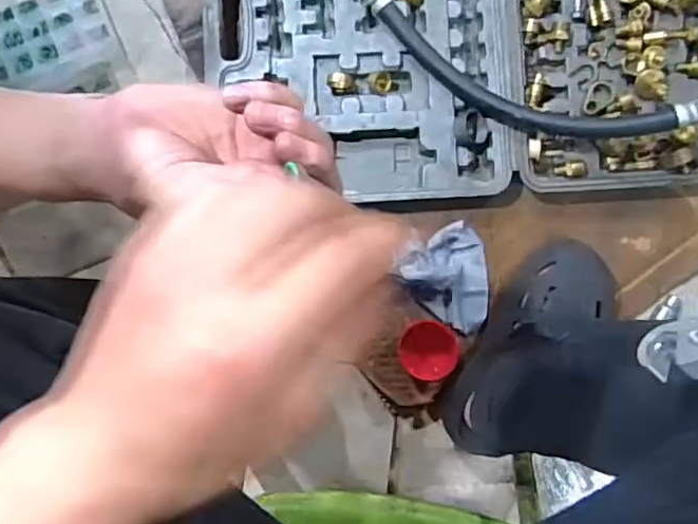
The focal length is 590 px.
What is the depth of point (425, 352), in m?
0.670
